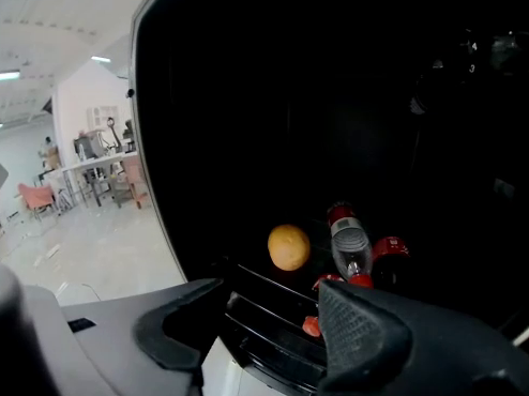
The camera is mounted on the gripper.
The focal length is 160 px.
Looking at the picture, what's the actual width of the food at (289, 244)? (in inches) ~2.6 in
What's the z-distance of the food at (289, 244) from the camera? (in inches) ~9.3 in
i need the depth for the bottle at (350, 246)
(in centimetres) ~25.4 cm
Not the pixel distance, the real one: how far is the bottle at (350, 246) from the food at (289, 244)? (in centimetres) ~11.0 cm
